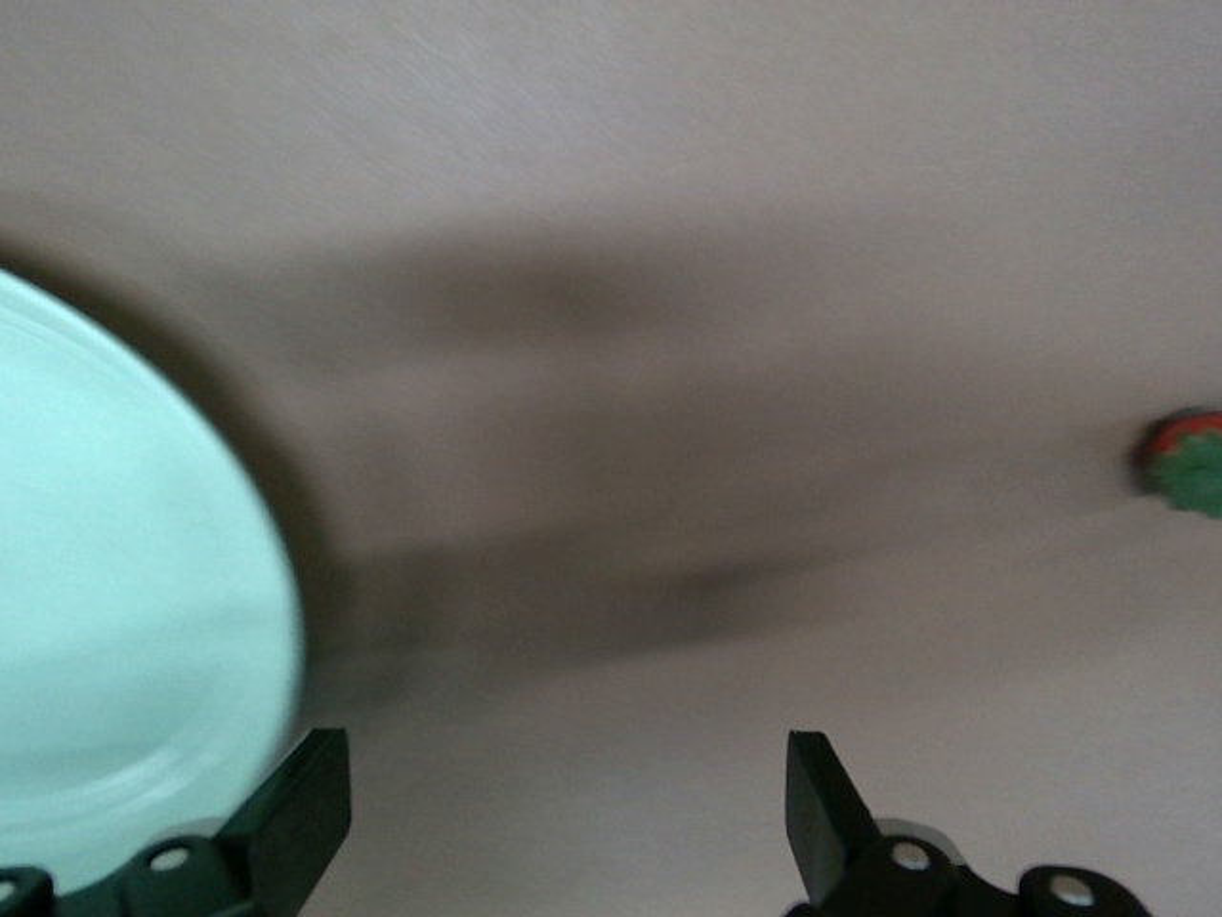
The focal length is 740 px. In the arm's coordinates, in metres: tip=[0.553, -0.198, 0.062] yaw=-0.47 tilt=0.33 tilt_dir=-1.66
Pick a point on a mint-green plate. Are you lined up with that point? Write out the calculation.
Mint-green plate: pixel (149, 621)
Spot straight below the gripper: (553, 585)
Error right in the image ≈ -0.115 m
Error up in the image ≈ 0.002 m
Image right, in the arm's axes = (cos(yaw), sin(yaw)) = (cos(-0.47), sin(-0.47)) = (0.892, -0.453)
Image up, in the arm's axes = (-sin(yaw), cos(yaw)) = (0.453, 0.892)
Move = error right · image right + error up · image up = -0.115 · (0.892, -0.453) + 0.002 · (0.453, 0.892) = (-0.102, 0.054) m
Goal = tip + move = (0.553, -0.198) + (-0.102, 0.054) = (0.451, -0.144) m
Length of the move = √((-0.102)² + 0.054²) = 0.115 m
Lined up (within 0.02 m)? 0.115 ≥ 0.02, so no
